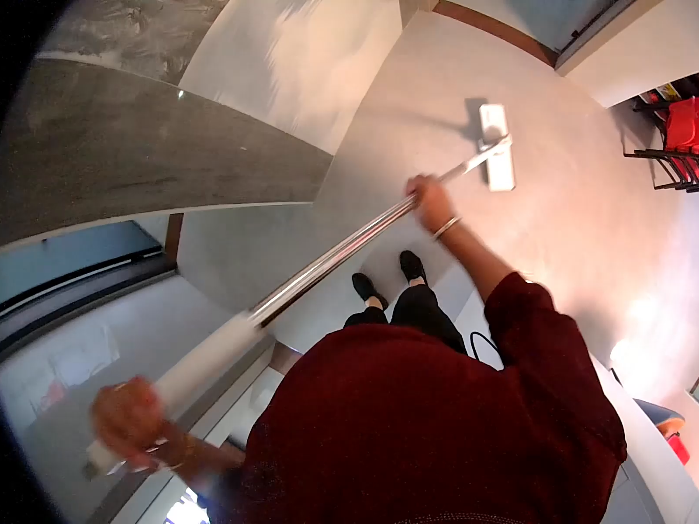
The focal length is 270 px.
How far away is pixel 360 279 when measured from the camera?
1375 mm

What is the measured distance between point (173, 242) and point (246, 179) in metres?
1.363

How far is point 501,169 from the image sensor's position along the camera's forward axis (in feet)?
3.269

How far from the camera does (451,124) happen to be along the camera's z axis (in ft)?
3.618

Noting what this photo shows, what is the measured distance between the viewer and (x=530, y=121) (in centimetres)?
88.5

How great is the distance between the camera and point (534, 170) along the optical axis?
965 millimetres

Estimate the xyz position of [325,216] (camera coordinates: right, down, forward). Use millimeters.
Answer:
(-141, -257, 1522)

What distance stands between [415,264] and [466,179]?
0.460 m

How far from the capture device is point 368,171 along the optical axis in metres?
1.333

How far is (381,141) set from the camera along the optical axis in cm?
124.4

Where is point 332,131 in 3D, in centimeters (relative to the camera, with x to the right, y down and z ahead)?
(-9.2, -57.4, 109.4)

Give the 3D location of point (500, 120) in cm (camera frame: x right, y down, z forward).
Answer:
(63.1, -62.7, 91.7)

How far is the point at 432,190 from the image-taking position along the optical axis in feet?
1.358

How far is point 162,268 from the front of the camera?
174.8cm
